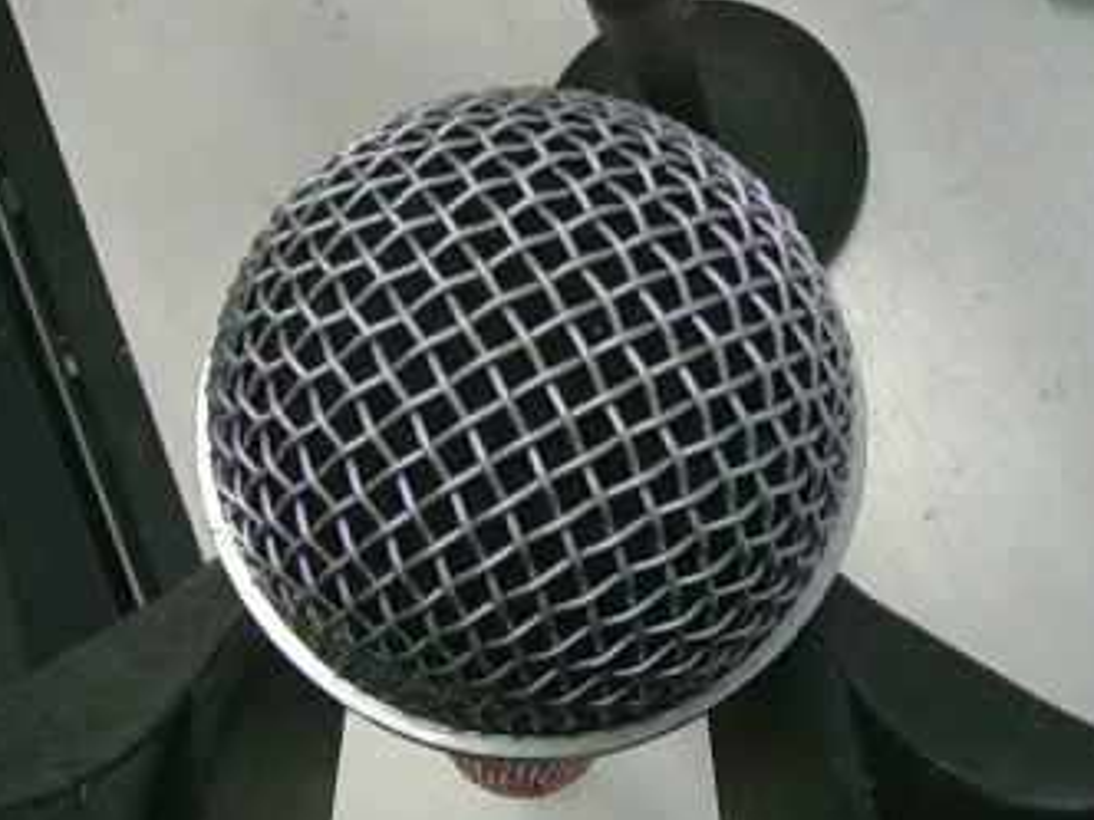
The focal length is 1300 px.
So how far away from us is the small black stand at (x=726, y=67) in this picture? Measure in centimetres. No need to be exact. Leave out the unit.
43
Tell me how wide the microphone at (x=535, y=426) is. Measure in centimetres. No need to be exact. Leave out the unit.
5
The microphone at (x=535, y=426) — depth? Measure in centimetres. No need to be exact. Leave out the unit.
9
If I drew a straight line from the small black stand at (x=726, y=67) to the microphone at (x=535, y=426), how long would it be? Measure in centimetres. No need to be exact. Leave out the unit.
36
